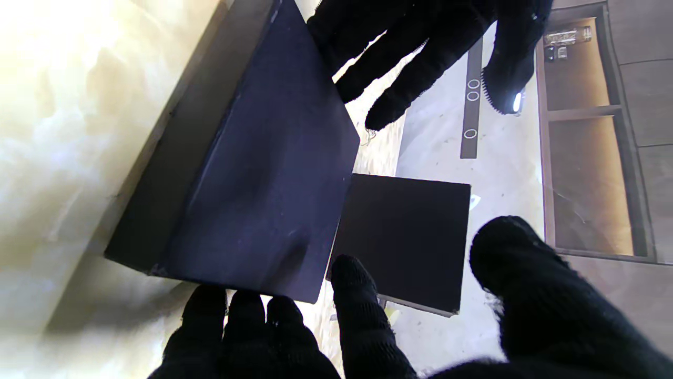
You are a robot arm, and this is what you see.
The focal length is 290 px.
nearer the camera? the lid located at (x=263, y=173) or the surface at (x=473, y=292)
the lid located at (x=263, y=173)
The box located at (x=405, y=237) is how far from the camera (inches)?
roughly 13.2 inches
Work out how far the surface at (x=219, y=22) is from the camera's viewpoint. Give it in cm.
roughly 15.0 centimetres
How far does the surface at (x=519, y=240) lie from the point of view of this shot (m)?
roughly 0.076 metres
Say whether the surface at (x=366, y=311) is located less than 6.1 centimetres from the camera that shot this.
no
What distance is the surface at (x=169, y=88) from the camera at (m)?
roughly 0.130 metres
